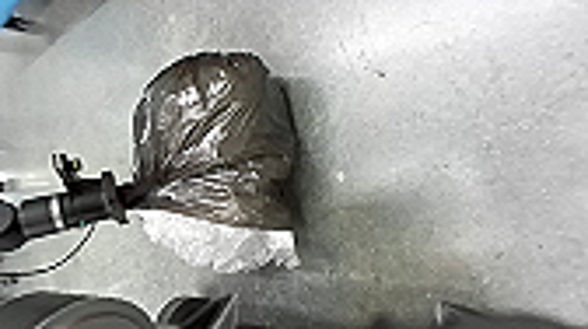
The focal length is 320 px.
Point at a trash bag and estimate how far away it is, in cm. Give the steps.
Location: (215, 141)
Opposite edges: (213, 54), (213, 218)
Size in pixels = 218 - 54 = 164 px
Actual size ≈ 23.3 cm
Distance from the camera = focal length · actual size / size in pixels = 320 · 23.3 / 164 = 45.5 cm
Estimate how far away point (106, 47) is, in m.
0.96
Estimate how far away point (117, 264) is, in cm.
102.6
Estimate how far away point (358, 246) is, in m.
0.52
